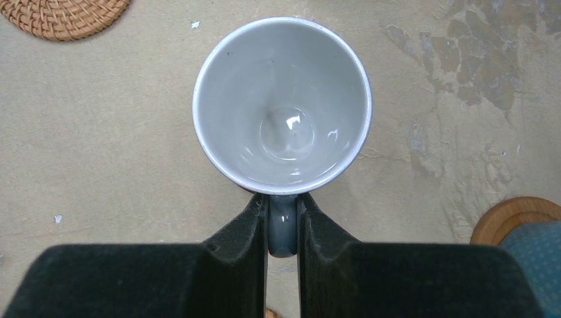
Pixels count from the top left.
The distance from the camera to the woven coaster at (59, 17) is 194 mm.
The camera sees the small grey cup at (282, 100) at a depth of 155 mm.
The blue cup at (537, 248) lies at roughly 173 mm from the camera.
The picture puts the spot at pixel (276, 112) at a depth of 163 mm.
